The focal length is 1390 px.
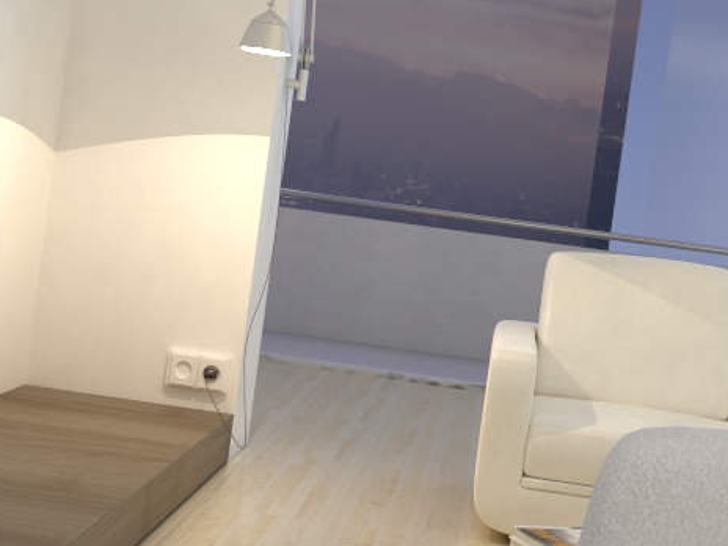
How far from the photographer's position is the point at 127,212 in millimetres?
4637

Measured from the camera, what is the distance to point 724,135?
6.97 metres

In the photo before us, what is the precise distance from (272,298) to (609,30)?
685 cm

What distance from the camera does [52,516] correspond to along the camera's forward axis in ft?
10.1

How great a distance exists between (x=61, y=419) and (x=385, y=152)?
8.60m

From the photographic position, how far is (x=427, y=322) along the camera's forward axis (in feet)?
27.1

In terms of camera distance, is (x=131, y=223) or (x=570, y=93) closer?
(x=131, y=223)

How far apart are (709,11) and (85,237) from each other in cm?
372

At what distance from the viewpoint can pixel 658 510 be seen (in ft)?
2.76

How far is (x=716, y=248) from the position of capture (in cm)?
700

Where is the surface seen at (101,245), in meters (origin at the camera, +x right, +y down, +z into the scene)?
(-0.87, -0.09, 4.65)

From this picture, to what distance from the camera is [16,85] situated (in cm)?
421

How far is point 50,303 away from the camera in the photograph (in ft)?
15.4

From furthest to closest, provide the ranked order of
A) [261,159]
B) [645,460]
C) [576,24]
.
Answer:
[576,24] → [261,159] → [645,460]

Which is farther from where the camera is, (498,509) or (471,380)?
(471,380)

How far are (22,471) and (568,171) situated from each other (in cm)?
1087

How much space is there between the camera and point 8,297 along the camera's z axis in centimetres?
442

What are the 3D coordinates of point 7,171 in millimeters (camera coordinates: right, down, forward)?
(-1077, -307, 4242)

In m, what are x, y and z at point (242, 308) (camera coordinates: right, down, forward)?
(-0.40, 0.12, 4.61)

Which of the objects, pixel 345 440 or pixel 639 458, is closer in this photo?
pixel 639 458

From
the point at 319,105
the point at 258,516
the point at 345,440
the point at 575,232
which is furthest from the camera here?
the point at 319,105

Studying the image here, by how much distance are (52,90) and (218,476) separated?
1.36 meters

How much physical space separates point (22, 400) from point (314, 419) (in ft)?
5.11
